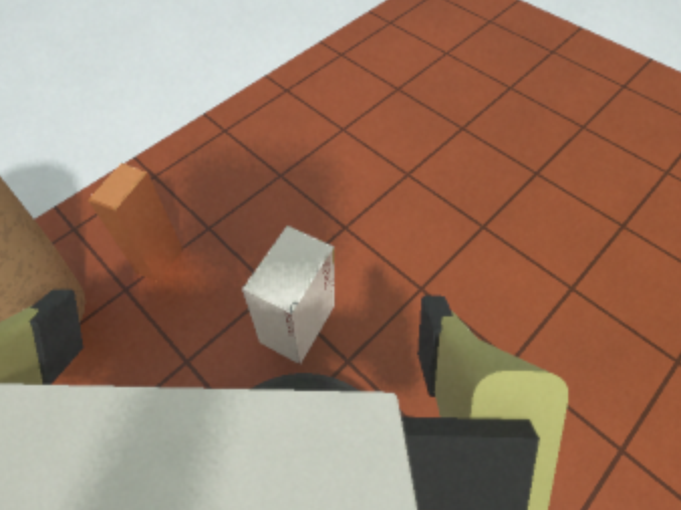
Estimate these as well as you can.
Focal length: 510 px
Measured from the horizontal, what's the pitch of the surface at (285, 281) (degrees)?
0
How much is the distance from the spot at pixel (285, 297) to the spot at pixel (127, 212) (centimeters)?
7.3
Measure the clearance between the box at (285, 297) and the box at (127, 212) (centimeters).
5.8
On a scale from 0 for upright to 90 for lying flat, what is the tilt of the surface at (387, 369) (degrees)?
90
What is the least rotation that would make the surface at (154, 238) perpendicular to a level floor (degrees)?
0
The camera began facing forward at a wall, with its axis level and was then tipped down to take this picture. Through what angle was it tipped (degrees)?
59
